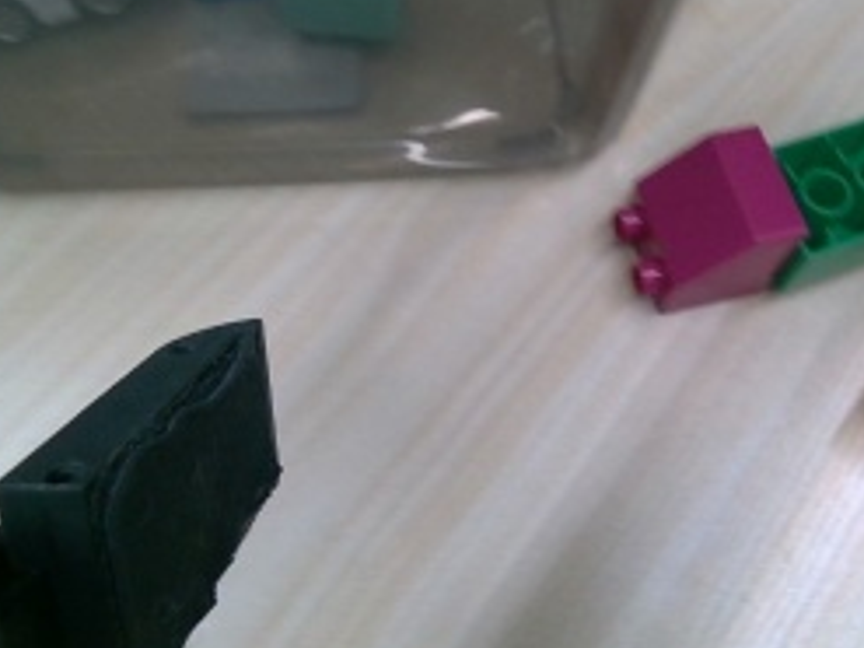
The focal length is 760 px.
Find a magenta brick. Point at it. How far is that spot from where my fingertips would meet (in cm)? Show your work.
Where the fingertips would meet: at (584, 372), depth ≈ 11.4 cm
Magenta brick: at (718, 215), depth ≈ 17.8 cm
Ahead = object depth − fingertip depth = 17.8 − 11.4 = 6.4 cm
Right of the fingertips ≈ 3.7 cm
Down from the fingertips ≈ -3.2 cm
Distance = √(ahead² + right² + down²) = √(6.4² + 3.7² + (-3.2)²) = 8.1 cm
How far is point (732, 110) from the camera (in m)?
0.23
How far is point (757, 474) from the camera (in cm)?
18.1
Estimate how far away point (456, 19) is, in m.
0.23
